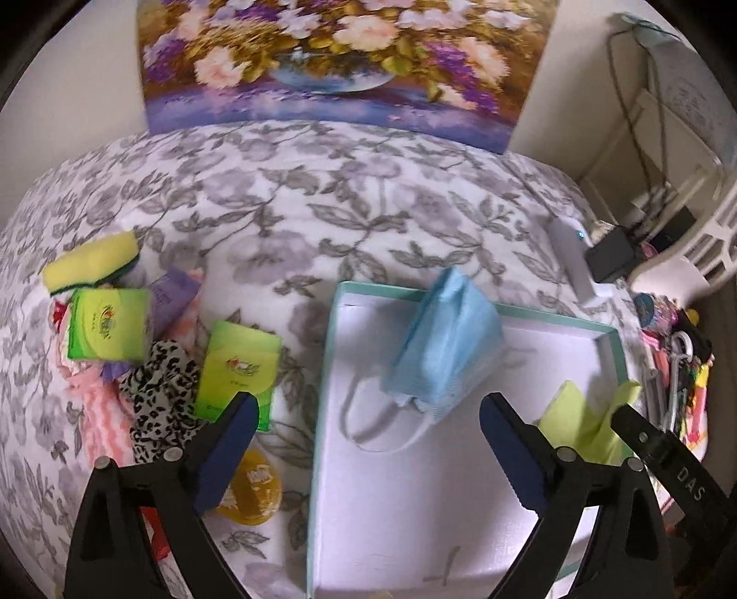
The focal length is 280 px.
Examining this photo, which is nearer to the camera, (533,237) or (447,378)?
(447,378)

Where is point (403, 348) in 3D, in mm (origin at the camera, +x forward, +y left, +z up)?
(167, -21, -19)

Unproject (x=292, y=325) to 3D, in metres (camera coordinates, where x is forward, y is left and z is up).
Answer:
(0.199, 0.054, -0.006)

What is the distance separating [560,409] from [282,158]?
1.250ft

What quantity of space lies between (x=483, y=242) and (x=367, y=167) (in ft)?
0.49

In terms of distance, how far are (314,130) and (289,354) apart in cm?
29.8

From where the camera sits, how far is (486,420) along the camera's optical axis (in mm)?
101

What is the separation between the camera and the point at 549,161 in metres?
0.40

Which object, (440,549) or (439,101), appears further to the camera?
(439,101)

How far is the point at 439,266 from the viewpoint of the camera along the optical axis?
9.46 inches

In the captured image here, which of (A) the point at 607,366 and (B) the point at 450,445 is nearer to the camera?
(B) the point at 450,445

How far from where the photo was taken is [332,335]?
0.17m

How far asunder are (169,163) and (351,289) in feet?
1.04

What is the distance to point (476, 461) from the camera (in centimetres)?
17.2

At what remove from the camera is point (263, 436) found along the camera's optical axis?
16.4 cm

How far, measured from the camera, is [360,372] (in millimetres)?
189

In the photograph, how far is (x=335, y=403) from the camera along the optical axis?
0.18 meters
